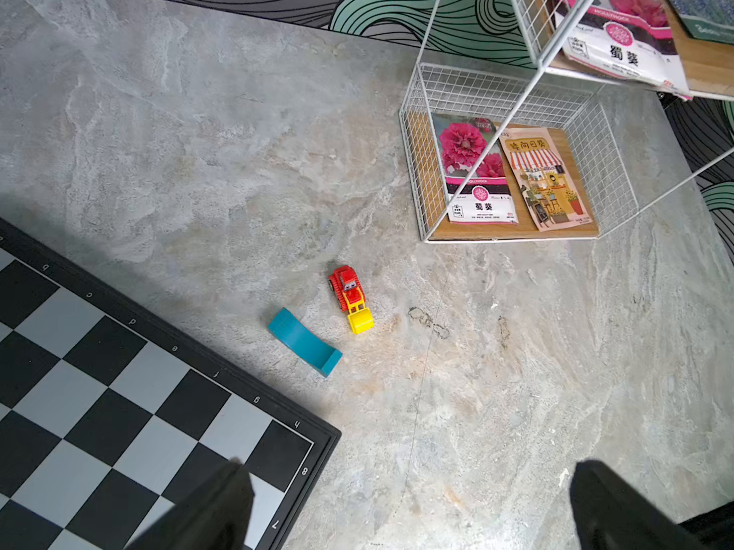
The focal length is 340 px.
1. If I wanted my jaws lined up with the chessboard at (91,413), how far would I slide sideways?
247 millimetres to the left.
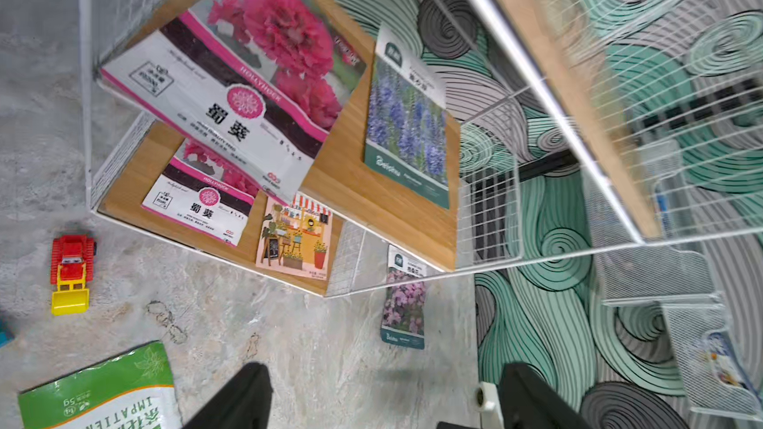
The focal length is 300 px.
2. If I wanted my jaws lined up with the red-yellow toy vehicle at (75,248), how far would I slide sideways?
302 millimetres to the left.
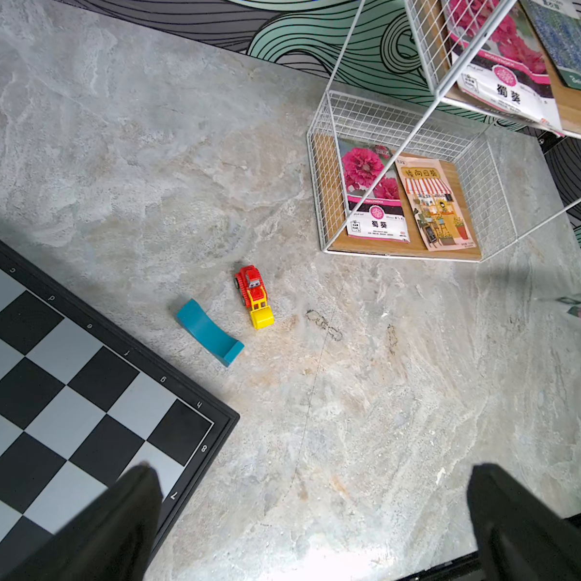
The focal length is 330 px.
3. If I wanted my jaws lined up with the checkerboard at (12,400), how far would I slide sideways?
245 millimetres to the left.
